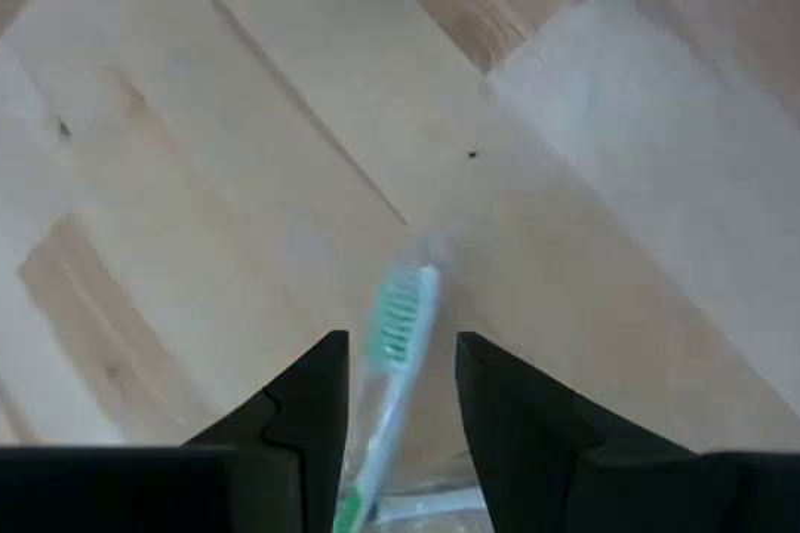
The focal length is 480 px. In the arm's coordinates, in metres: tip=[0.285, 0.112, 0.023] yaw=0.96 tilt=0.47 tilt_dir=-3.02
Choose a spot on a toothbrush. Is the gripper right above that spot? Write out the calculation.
Toothbrush: at (408, 296)
Going straight down, the gripper lands at: (428, 329)
Error right in the image ≈ -0.007 m
Error up in the image ≈ 0.010 m
Image right, in the arm's axes = (cos(yaw), sin(yaw)) = (cos(0.96), sin(0.96)) = (0.574, 0.819)
Image up, in the arm's axes = (-sin(yaw), cos(yaw)) = (-0.819, 0.574)
Move = error right × image right + error up × image up = -0.007 × (0.574, 0.819) + 0.010 × (-0.819, 0.574) = (-0.012, 0.000) m
Target = tip + move = (0.285, 0.112) + (-0.012, 0.000) = (0.273, 0.112) m
Length of the move = √((-0.012)² + 0.000²) = 0.012 m
Lined up (within 0.02 m)? 0.012 < 0.02, so yes
